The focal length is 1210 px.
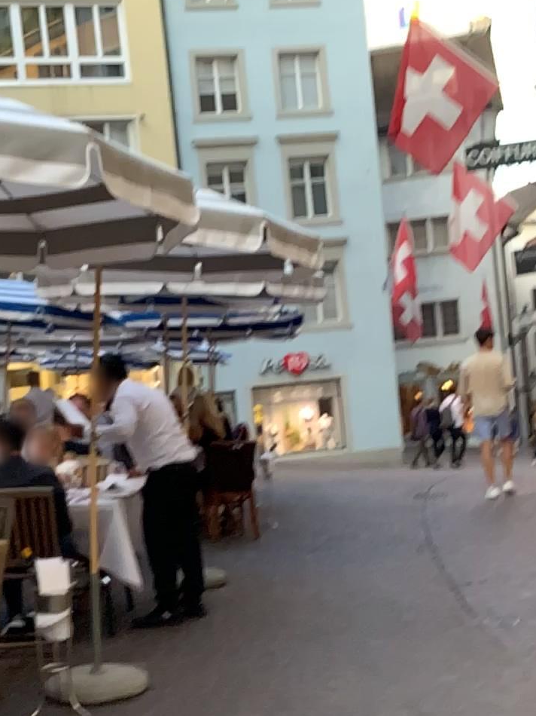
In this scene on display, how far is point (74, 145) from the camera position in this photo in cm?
298

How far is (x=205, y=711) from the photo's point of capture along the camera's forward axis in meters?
4.70

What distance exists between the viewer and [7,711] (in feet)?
15.9

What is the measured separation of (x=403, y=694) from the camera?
478 centimetres

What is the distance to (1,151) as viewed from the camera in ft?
9.53

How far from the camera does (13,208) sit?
4.42 metres

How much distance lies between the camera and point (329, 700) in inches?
187
